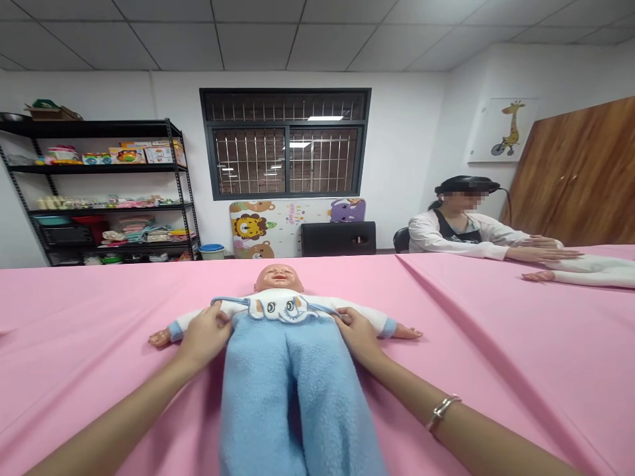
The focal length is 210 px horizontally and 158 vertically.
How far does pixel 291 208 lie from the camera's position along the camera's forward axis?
7.819 feet

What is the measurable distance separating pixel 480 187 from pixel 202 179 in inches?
90.50

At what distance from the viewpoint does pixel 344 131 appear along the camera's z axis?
2.489m

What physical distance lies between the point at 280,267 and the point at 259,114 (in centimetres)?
245.5

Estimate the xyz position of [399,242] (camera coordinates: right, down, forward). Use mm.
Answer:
(497, 37, 1507)

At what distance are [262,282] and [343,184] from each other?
251.9 cm

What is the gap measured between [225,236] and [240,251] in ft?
0.932

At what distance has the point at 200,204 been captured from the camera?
83.56 inches

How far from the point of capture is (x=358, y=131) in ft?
7.959

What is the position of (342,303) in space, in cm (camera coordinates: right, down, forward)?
(4.6, 17.7, 45.3)

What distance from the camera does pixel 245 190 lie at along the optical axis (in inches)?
90.81

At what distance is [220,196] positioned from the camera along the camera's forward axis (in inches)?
83.65

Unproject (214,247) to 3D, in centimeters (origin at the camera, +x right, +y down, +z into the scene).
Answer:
(-111.1, 14.3, 212.7)

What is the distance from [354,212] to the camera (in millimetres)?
2711

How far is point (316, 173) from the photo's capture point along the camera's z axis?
8.765 feet

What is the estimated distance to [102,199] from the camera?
1.775m

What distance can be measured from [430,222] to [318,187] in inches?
65.76
